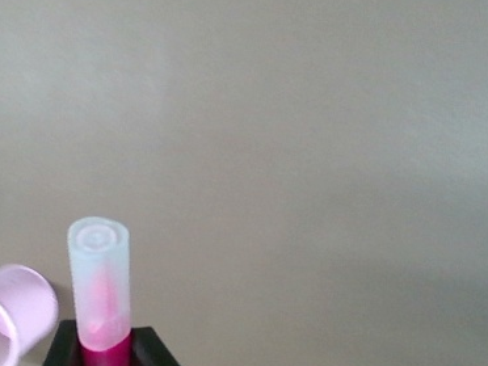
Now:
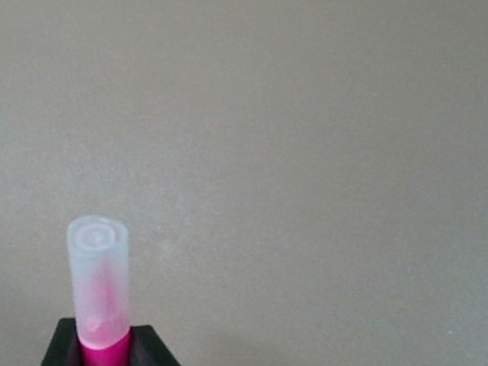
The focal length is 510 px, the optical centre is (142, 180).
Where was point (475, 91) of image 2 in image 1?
[158, 80]
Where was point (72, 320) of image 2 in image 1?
on the gripper
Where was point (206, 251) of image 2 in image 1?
[29, 198]
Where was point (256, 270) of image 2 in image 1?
[56, 205]
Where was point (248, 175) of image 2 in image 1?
[43, 151]
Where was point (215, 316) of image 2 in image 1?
[40, 233]
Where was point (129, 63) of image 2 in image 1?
out of view
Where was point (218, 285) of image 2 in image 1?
[38, 216]
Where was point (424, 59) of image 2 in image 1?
[129, 62]
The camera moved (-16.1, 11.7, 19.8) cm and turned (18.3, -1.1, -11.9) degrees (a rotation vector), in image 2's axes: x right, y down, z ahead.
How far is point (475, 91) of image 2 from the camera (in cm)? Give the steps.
Match in image 1: (158, 80)
Lens distortion: small
Corrected for the turn = (158, 80) rotated by (-18.3, 1.1, 11.9) degrees = (171, 250)
Disparity in x = 171 − 475 = -304 px
Pixels from centre = 171 − 142 = 29 px
Depth = (focal length × move right − pixels from centre × move ahead) ÷ disparity = (510 × (-16.1) − 29 × 19.8) ÷ (-304) = (-8211 − 574.2) ÷ (-304) = -8785.2 ÷ (-304) = 28.9 cm
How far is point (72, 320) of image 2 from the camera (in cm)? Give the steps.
Match in image 1: it moves with the camera, so can't triangulate
Depth ≈ 16.1 cm
